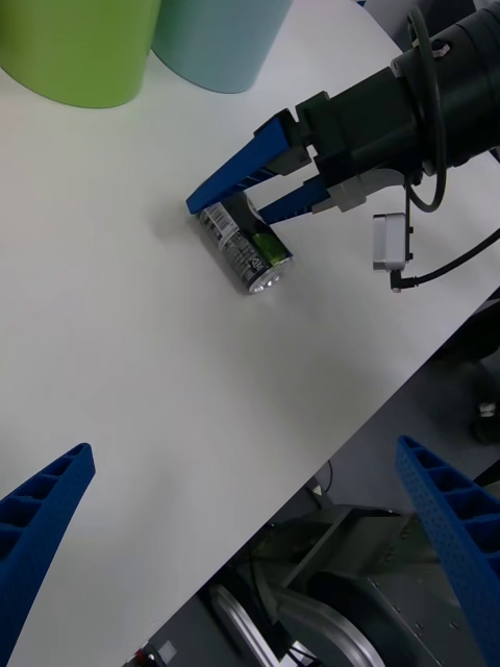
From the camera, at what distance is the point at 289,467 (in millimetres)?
331

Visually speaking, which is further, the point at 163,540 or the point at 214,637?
the point at 214,637

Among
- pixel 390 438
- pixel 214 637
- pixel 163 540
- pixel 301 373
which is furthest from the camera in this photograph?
pixel 390 438

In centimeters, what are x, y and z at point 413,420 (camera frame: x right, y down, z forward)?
(63.7, 32.9, 158.1)

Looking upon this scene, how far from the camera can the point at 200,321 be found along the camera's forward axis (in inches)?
14.18

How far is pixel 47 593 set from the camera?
237mm

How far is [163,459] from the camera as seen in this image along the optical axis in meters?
0.29

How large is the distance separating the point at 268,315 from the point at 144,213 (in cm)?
15.3

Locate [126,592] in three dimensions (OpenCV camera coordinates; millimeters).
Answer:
(-76, 159, 252)

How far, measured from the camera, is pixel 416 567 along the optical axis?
410 mm

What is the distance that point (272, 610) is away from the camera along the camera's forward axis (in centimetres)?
59.6

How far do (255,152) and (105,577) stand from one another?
0.31 m

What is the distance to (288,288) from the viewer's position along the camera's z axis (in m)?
0.42

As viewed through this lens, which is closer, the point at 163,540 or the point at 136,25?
the point at 163,540

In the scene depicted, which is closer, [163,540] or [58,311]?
[163,540]

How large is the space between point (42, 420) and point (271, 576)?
19.07 inches

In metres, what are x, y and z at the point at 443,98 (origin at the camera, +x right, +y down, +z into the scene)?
(0.124, -0.151, 0.258)

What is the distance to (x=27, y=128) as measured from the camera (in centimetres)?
37.5

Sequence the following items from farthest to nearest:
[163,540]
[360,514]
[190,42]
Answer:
1. [360,514]
2. [190,42]
3. [163,540]

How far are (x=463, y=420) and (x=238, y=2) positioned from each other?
169.6cm

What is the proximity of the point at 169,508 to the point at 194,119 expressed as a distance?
16.44 inches

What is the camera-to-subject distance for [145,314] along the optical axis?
13.47 inches

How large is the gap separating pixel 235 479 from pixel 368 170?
24.7 cm
